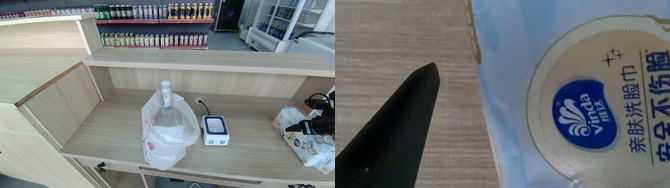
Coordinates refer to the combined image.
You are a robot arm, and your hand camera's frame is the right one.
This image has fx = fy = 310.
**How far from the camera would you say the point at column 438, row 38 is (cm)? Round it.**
19

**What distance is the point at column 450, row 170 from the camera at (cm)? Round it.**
21

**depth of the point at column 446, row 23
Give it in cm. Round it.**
19

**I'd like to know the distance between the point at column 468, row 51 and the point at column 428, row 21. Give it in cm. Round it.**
3

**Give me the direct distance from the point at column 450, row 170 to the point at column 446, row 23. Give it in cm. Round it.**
10

